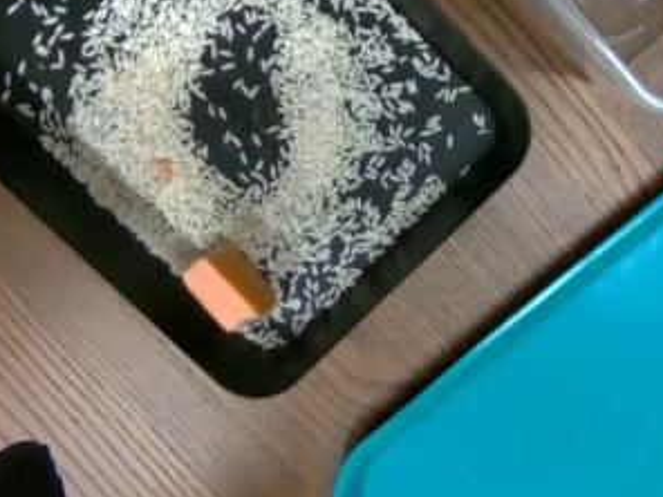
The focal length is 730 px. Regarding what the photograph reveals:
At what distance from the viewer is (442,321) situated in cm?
36.6

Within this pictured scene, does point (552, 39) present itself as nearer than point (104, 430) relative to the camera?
Yes

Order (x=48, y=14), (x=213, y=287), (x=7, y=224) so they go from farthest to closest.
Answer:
1. (x=7, y=224)
2. (x=48, y=14)
3. (x=213, y=287)

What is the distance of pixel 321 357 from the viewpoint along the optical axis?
349mm

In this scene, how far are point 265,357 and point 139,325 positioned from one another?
0.07m

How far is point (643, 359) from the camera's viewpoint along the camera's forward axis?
14.09 inches

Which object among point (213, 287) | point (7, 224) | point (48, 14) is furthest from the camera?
point (7, 224)

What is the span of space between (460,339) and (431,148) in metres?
0.10

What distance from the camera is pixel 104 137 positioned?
0.36m

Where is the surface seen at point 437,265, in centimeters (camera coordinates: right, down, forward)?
(5.4, 0.8, 36.1)

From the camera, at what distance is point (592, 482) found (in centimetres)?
37.4

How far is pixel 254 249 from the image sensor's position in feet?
1.20

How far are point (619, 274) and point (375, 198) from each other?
127 millimetres

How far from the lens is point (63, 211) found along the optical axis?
35.7 centimetres

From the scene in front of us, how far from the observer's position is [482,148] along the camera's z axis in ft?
1.13

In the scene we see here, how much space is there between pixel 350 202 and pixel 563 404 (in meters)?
0.15

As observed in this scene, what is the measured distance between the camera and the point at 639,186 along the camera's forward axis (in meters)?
0.34

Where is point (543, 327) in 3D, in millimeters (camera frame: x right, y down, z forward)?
(107, 40, 360)

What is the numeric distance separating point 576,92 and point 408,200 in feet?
0.32

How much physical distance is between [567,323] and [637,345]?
0.124 feet

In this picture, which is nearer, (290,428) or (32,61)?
(32,61)

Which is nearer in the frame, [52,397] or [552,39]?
[552,39]

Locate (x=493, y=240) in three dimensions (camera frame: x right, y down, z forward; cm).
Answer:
(8.1, -0.4, 35.5)
